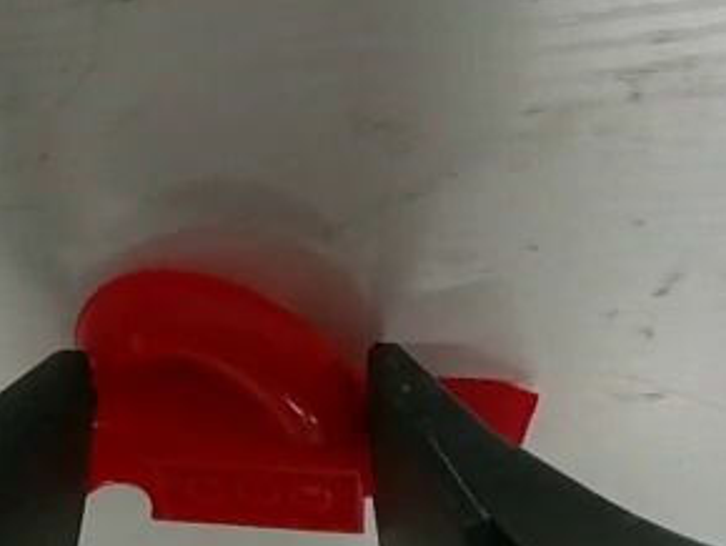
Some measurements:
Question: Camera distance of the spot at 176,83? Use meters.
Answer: 0.124m

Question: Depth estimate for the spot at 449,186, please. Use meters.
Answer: 0.135m

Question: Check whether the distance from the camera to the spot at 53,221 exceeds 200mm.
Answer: nope

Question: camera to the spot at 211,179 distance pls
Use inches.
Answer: 5.3in

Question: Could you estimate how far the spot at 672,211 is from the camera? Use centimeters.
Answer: 13.7cm

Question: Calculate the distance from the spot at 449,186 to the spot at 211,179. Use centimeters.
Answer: 3.2cm

